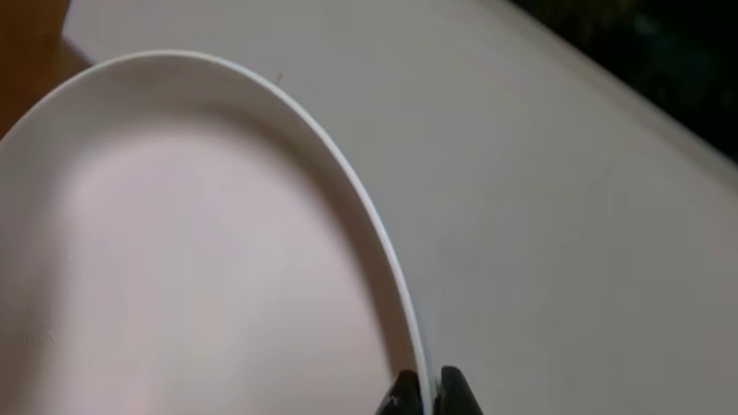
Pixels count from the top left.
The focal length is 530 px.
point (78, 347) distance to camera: 0.153 m
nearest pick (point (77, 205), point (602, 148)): point (77, 205)
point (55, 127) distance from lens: 0.155 m
